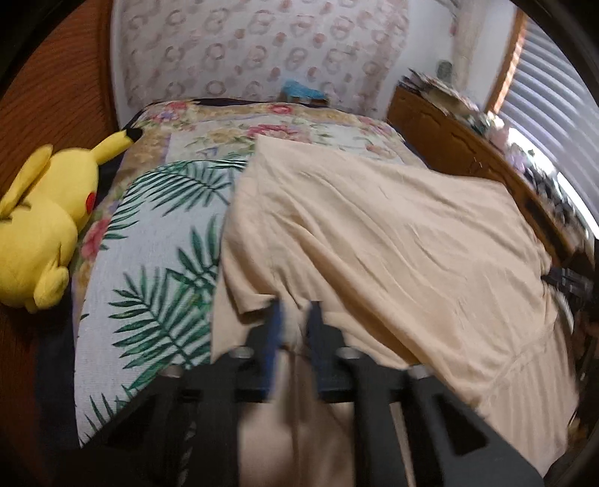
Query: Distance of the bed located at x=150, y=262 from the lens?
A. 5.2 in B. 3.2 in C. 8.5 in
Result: A
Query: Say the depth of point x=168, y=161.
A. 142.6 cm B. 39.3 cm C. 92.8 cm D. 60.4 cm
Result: D
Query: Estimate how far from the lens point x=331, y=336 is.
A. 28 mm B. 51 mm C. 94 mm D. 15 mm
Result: C
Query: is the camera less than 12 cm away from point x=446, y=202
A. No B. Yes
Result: A
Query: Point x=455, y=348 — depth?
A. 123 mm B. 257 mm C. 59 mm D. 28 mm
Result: A
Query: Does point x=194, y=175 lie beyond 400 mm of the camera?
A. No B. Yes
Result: A
